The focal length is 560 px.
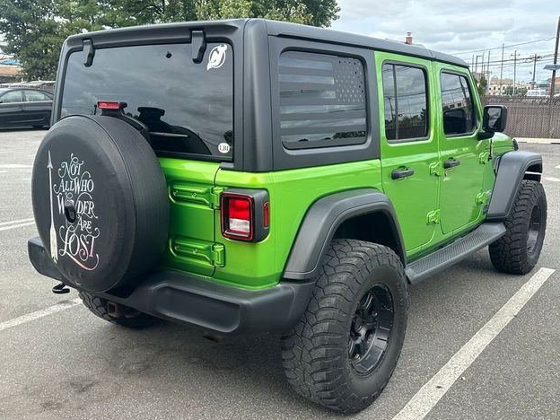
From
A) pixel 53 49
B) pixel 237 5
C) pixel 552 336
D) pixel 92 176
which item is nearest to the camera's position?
pixel 92 176

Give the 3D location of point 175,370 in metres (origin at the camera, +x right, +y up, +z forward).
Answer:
(-0.61, -0.94, 3.32)

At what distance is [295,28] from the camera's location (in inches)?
106

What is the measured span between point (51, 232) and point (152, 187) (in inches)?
26.0

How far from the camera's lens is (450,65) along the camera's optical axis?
4.23 m

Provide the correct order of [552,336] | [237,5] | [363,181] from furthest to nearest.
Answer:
[237,5]
[552,336]
[363,181]

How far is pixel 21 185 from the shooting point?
9.28 meters

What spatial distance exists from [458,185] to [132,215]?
262 centimetres

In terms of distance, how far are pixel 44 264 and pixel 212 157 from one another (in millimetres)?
1288

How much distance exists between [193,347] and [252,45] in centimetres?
201

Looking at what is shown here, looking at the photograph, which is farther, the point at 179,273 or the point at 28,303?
the point at 28,303

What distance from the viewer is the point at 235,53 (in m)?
2.51

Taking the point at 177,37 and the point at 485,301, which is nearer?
the point at 177,37

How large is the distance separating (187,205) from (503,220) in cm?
320

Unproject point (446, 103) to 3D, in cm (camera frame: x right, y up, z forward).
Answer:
(121, 77, 410)

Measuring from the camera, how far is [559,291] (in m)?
4.73

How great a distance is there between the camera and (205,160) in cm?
264

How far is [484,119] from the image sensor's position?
4565 mm

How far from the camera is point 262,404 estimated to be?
296 cm

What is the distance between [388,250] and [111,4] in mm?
32720

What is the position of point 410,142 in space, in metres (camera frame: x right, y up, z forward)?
(0.82, 0.43, 3.55)

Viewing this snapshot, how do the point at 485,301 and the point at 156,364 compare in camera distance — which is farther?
the point at 485,301

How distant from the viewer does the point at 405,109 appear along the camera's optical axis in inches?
139
